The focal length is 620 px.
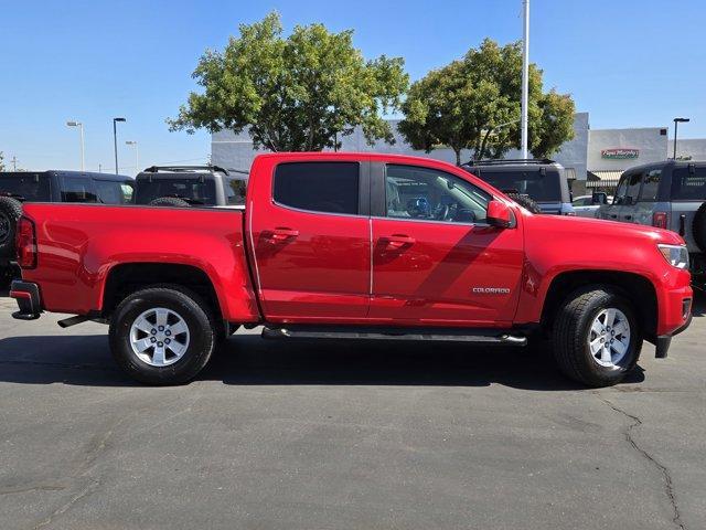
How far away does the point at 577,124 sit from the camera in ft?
125

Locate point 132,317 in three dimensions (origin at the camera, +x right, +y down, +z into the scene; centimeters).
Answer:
(-189, 45, 536)

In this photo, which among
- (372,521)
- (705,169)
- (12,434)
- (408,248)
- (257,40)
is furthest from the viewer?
(257,40)

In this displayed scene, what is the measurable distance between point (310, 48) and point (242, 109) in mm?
3233

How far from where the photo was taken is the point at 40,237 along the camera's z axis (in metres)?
5.39

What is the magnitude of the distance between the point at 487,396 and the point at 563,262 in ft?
4.24

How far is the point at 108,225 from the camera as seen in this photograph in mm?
5328

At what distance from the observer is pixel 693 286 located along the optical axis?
8781 millimetres

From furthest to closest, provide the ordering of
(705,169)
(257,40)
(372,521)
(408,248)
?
(257,40) → (705,169) → (408,248) → (372,521)

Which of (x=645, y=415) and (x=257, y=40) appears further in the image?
(x=257, y=40)

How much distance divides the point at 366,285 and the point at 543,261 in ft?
4.91

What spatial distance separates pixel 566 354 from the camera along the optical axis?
209 inches

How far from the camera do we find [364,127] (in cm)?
2423

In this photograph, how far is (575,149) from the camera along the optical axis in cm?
3841

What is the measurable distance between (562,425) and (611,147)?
40420 mm

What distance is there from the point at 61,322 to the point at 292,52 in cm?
1841

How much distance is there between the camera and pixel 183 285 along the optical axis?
5.58m

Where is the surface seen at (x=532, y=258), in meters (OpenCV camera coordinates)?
(1.51, -0.05, 5.25)

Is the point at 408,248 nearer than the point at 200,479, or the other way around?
the point at 200,479

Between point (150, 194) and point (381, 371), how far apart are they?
560cm

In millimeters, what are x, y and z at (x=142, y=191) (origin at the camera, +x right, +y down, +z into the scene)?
(-3327, -1161, 9859)

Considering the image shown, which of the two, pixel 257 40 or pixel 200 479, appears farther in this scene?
pixel 257 40

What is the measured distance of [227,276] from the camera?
5.30 metres
